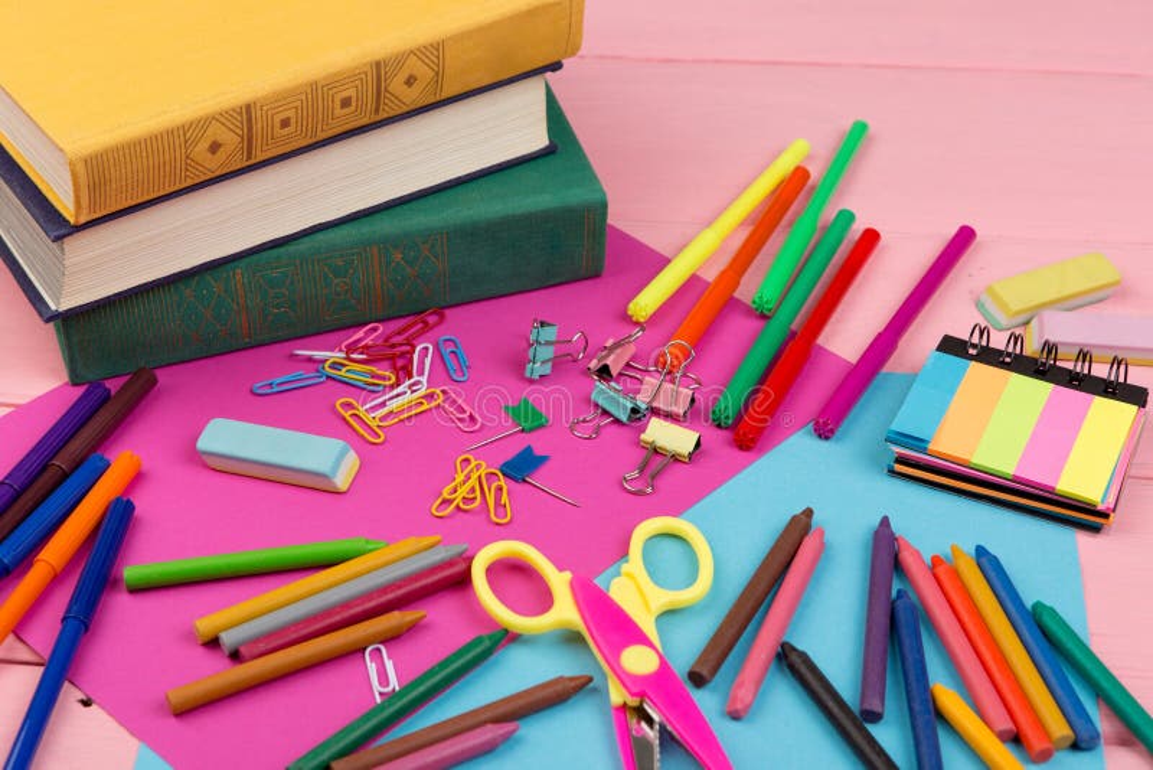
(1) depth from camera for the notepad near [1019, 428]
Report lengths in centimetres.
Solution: 69.0 centimetres
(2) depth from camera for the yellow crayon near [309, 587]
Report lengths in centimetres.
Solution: 63.9 centimetres
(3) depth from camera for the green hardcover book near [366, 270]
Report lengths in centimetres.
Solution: 72.8 centimetres
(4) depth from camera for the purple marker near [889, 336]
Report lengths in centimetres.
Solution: 73.9 centimetres
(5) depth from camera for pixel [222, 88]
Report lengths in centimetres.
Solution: 68.1 centimetres
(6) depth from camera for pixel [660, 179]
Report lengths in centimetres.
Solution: 82.2 centimetres
